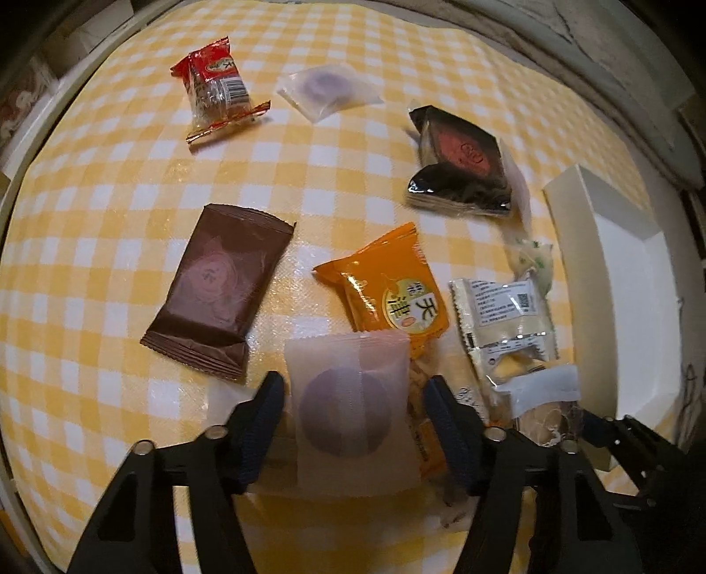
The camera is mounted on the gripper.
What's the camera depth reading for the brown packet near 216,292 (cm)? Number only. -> 11.2
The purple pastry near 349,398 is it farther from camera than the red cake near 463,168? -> no
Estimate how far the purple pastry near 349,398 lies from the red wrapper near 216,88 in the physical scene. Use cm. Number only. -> 19.0
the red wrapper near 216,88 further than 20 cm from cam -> no
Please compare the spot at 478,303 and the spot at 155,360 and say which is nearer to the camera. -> spot at 155,360
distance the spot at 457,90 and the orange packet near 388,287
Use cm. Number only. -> 22.5
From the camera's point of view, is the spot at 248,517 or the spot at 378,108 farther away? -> spot at 378,108
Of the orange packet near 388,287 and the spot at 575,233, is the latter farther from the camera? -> yes
